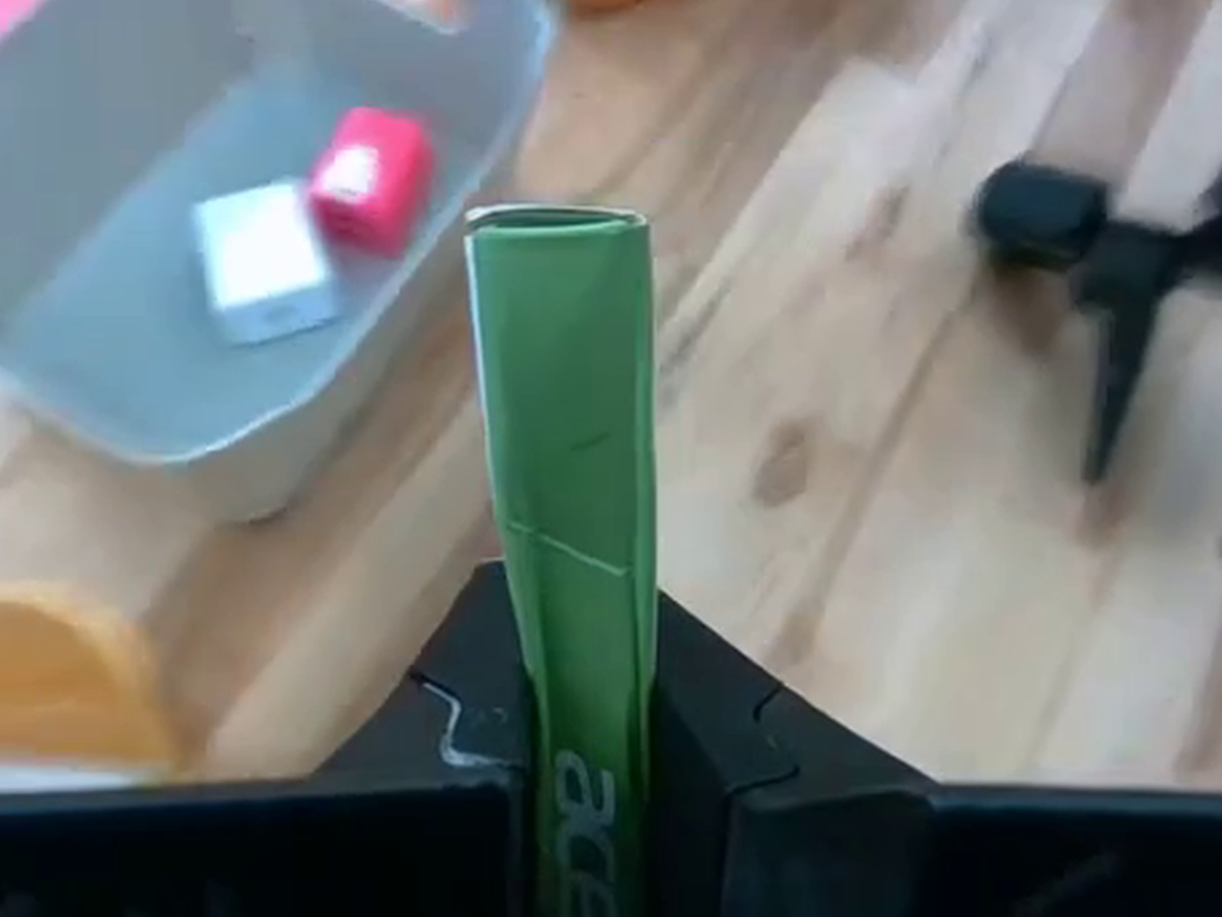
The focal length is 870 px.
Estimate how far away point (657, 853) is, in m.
0.071
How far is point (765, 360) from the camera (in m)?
0.330
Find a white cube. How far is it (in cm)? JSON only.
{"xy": [258, 242], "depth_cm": 29.7}
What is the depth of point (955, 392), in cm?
33.2
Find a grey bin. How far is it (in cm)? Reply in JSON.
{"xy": [159, 97], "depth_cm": 32.2}
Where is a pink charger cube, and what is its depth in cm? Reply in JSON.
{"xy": [379, 162], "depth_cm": 30.6}
